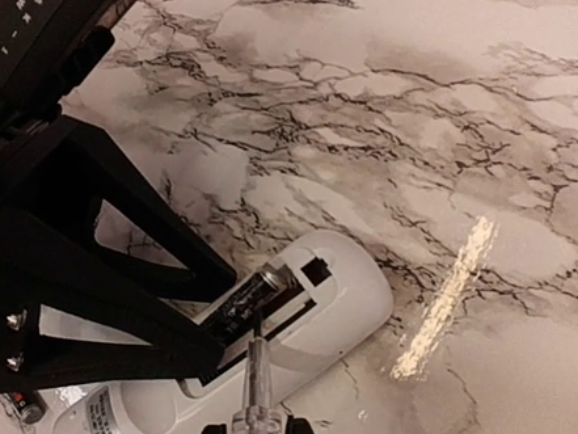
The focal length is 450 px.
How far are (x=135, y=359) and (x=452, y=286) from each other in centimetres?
11.2

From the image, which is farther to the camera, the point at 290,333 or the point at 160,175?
the point at 160,175

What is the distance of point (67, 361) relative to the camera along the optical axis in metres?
0.124

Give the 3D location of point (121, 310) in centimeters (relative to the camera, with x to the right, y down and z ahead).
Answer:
(-4.4, 2.5, 11.2)

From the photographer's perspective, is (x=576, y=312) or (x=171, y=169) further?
(x=171, y=169)

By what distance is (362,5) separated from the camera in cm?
22.1

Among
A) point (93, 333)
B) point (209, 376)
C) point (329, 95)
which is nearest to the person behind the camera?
point (209, 376)

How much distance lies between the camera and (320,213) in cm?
18.0

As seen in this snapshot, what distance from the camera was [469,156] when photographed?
0.174 m

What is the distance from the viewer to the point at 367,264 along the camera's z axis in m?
0.147

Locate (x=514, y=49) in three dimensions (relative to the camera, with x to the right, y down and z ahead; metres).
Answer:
(0.110, -0.079, 0.189)

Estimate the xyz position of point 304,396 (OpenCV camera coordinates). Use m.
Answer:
(0.006, 0.064, 0.153)

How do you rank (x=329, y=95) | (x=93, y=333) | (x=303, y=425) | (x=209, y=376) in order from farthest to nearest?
(x=329, y=95) → (x=93, y=333) → (x=209, y=376) → (x=303, y=425)

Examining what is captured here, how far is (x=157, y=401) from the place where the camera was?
0.137 meters

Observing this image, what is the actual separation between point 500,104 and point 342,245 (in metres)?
0.099

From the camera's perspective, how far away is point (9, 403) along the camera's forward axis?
0.175m

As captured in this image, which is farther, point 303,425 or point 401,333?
point 401,333

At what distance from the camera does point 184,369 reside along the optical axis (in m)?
0.132

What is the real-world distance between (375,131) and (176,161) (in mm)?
92

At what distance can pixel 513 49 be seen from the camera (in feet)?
0.622

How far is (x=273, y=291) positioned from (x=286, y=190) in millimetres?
53

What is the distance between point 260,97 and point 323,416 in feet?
0.471

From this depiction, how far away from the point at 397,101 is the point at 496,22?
0.074 metres
